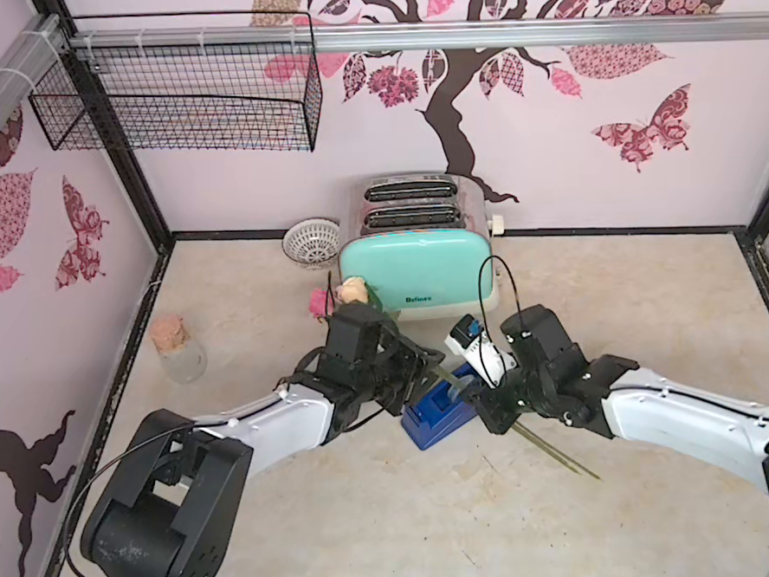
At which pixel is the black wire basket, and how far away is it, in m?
(87, 98), 0.980 m
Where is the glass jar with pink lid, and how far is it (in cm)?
(183, 360), 98.4 cm
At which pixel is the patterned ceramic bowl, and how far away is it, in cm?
(313, 241), 118.9 cm
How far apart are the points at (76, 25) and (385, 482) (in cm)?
81.3
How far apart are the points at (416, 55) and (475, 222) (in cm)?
28.2
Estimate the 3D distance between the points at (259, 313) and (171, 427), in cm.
62.3
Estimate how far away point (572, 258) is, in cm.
120.4
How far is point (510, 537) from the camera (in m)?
0.867
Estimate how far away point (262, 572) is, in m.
0.847
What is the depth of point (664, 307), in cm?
111.9
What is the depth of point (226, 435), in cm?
51.7
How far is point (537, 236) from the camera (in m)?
1.243
